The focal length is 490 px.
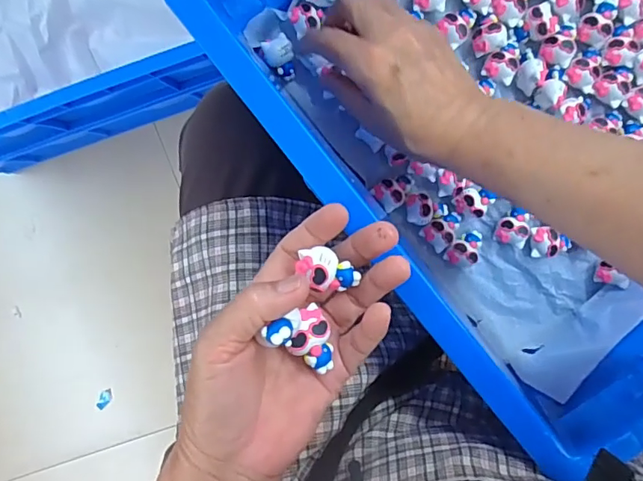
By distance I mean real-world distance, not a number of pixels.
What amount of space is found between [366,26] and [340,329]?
7.38 inches

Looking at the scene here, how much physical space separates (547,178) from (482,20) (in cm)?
19.0

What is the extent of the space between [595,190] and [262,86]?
0.613 ft

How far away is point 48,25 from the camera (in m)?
0.68

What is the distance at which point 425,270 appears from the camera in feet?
1.37

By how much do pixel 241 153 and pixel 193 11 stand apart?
0.12 meters

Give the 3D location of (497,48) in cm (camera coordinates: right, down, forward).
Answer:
(13.9, -15.2, 38.7)

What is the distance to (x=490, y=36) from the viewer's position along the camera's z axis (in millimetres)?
383

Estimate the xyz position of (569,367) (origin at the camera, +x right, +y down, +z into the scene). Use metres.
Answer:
(0.184, 0.094, 0.363)

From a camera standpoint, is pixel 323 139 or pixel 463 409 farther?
pixel 323 139

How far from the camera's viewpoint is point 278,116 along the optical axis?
27.9 cm

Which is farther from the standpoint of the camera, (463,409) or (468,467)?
(463,409)

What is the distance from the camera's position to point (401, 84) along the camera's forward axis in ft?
0.97

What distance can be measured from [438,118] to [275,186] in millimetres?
138

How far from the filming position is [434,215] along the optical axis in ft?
1.34

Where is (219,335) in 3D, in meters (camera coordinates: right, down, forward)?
(-0.047, 0.044, 0.227)

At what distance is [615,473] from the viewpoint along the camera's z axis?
0.26 metres

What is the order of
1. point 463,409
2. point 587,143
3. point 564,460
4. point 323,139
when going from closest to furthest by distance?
point 587,143 → point 564,460 → point 463,409 → point 323,139

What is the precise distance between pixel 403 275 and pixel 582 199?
10.3 cm

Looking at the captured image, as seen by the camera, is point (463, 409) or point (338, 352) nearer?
point (338, 352)

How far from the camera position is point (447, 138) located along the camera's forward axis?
0.976ft

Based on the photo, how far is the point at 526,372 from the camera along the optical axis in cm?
39.2

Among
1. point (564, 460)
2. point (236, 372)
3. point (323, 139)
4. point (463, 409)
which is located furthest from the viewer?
point (323, 139)
